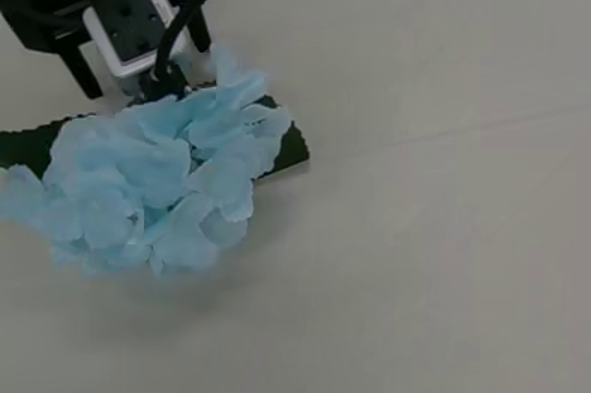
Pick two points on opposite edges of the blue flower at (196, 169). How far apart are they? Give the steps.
Physical span ≈ 13.5 cm
Edge pixels: (41, 235), (285, 132)
Span in pixels = √((285 − 41)² + (235 − 132)²) = 265 px
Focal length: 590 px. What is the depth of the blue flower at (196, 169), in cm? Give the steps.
Distance from the camera = focal length × physical span ÷ span in pixels = 590 × 13.5 ÷ 265 = 30.1 cm
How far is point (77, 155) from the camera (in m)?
0.27
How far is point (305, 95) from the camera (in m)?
0.40
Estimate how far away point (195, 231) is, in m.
0.31
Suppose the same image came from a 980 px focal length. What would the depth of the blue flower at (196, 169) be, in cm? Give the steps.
Distance from the camera = focal length × physical span ÷ span in pixels = 980 × 13.5 ÷ 265 = 49.9 cm
